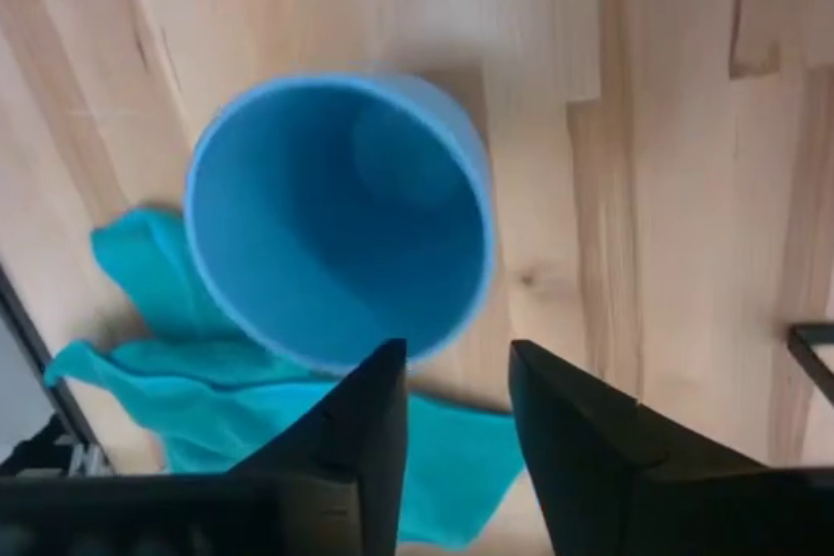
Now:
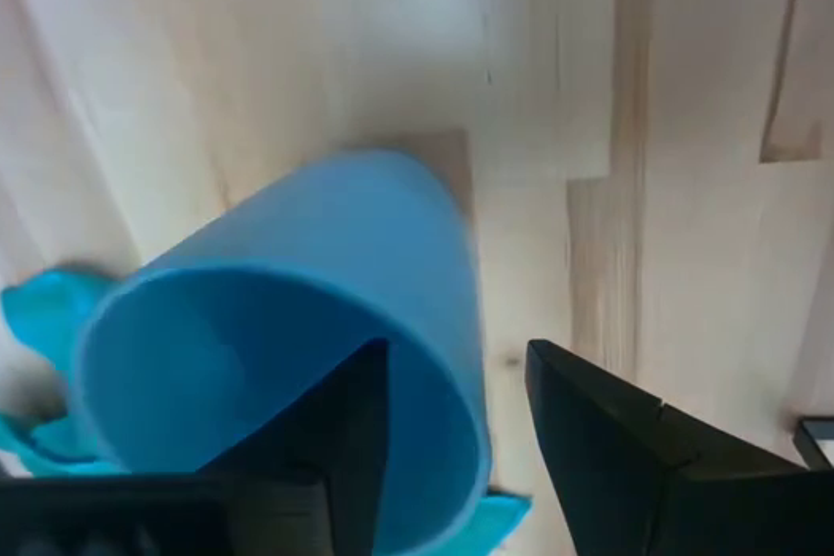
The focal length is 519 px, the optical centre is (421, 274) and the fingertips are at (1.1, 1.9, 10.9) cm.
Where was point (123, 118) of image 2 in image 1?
[200, 71]
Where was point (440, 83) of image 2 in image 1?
[459, 17]
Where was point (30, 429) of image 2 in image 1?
[112, 350]
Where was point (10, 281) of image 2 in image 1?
[97, 224]
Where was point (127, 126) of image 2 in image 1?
[203, 77]
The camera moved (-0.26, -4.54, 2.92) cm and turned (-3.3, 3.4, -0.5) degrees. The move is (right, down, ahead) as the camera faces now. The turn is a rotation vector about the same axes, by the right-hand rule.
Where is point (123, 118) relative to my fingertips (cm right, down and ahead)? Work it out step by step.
Same point in image 1: (200, 71)
Lens distortion: small
Without the rotation = (200, 71) rotated by (3.3, -3.4, 0.5) degrees = (158, 27)
Shift in y = 27 - 118 = -91 px
Pixels from centre = 27 - 274 = -247 px
Depth = (focal length * move down - pixels from centre * move ahead) / shift = (519 * (-4.54) - (-247) * 2.92) / (-91) = (-2356.26 - (-721.24)) / (-91) = -1635.02 / (-91) = 18.0 cm
Right of the camera ≈ -10.5 cm
Down from the camera ≈ -5.5 cm
From the fingertips = (right, down, depth) - fingertips = (-10.5, -5.5, 18.0) - (1.1, 1.9, 10.9) = (-11.6, -7.4, 7.1) cm
Is that point where the fingertips would close? no
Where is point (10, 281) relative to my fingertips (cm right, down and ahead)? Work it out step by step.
Same point in image 1: (97, 224)
Lens distortion: small
Without the rotation = (97, 224) rotated by (3.3, -3.4, 0.5) degrees = (50, 188)
Shift in y = 188 - 281 = -93 px
Pixels from centre = 188 - 274 = -86 px
Depth = (focal length * move down - pixels from centre * move ahead) / shift = (519 * (-4.54) - (-86) * 2.92) / (-93) = (-2356.26 - (-251.12)) / (-93) = -2105.14 / (-93) = 22.6 cm
Right of the camera ≈ -18.2 cm
Down from the camera ≈ 0.3 cm
From the fingertips = (right, down, depth) - fingertips = (-18.2, 0.3, 22.6) - (1.1, 1.9, 10.9) = (-19.3, -1.6, 11.7) cm
Is that point where the fingertips would close? no
